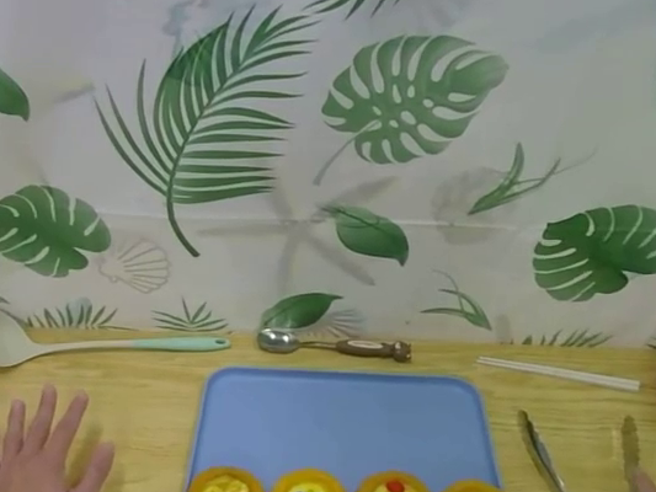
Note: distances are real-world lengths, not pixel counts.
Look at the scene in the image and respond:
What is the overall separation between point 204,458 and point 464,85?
1.512 feet

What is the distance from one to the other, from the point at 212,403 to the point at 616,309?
1.539ft

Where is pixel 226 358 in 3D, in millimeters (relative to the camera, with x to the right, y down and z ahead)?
(-122, 150, 752)

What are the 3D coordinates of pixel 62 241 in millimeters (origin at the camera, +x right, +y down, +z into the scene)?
(-295, -6, 679)

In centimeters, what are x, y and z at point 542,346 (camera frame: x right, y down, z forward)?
(25.3, 13.5, 79.6)

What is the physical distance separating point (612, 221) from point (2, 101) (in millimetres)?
584

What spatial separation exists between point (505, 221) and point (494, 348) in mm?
207

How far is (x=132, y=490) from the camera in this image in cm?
61.1

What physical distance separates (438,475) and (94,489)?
0.327 metres

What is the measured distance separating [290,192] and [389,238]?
0.396 ft

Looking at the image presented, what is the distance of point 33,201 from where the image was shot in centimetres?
63.7

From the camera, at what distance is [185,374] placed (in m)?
0.728

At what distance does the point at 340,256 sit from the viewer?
2.279 ft

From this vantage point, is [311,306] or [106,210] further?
[311,306]

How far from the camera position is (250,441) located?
25.43 inches

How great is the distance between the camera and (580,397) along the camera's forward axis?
0.737 m

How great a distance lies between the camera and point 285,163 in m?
0.606

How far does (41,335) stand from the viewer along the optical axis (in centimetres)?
77.5

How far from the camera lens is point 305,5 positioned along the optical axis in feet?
1.645
